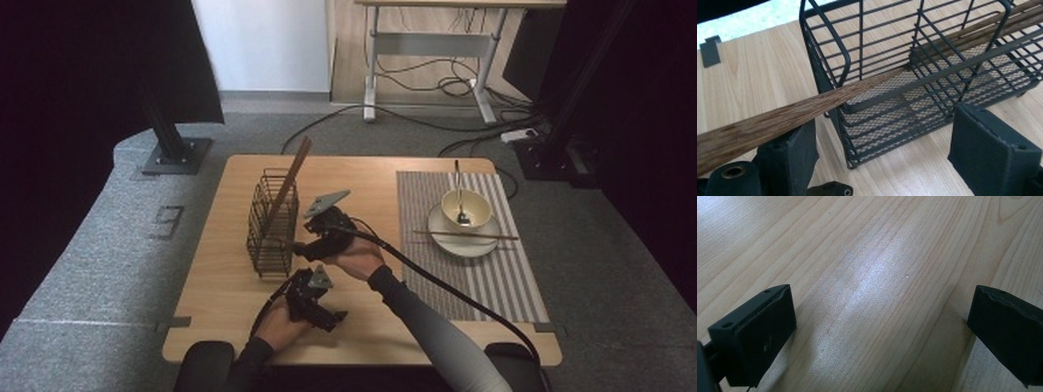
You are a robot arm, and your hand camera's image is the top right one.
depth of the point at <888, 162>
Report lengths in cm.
Estimated at 24.9 centimeters.
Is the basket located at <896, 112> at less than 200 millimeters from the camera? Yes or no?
no
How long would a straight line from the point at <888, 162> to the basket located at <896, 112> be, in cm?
5.7 centimeters or so.
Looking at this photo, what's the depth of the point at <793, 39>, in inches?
13.7 inches.
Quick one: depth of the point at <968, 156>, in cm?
Roughly 9.1 centimeters from the viewpoint.
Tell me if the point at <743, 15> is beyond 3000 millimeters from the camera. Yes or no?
no
